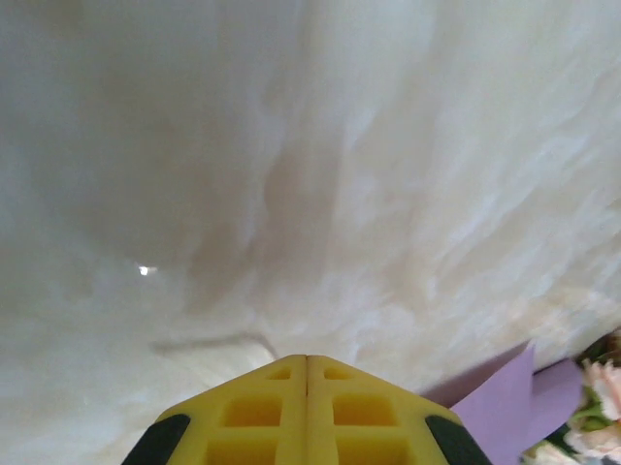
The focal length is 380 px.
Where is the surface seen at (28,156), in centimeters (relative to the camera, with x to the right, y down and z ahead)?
(-4.6, -1.3, 6.3)

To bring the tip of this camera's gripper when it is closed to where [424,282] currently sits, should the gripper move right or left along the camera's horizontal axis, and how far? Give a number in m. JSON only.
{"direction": "right", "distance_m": 0.044}

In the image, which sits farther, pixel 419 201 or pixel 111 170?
pixel 419 201

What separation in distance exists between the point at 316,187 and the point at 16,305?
7.0 cm

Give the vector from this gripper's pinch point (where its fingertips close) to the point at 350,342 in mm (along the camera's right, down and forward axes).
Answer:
(17, 7, 52)

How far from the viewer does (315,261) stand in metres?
0.11

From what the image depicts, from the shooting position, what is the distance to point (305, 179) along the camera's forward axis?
9.0cm

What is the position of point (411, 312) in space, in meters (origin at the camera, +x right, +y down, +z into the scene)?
(0.043, 0.031, 0.152)

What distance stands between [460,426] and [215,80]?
72 mm

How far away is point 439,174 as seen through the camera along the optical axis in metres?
0.11

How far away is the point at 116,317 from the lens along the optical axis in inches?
3.61

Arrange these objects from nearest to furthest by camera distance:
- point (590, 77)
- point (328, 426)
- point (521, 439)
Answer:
point (328, 426) < point (590, 77) < point (521, 439)

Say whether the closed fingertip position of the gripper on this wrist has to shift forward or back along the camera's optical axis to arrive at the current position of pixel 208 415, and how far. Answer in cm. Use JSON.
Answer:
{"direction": "back", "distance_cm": 3.0}

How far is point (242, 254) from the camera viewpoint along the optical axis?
0.10 m

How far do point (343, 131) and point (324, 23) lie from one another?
0.02 metres

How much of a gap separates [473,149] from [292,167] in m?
0.06

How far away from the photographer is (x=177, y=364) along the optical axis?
0.368ft

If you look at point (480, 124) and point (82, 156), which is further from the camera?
point (480, 124)

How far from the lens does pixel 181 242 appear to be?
0.09 m

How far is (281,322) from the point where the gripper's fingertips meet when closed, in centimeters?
2.8

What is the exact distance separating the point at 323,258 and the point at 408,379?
4.68 inches

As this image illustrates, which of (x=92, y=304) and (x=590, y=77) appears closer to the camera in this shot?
(x=92, y=304)

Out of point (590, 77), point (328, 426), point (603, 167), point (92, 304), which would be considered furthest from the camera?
point (603, 167)

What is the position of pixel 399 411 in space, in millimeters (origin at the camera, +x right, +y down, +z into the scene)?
(16, 30, 65)

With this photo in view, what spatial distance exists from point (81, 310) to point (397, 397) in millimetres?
71

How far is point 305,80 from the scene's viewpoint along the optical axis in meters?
0.07

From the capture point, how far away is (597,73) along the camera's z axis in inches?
4.30
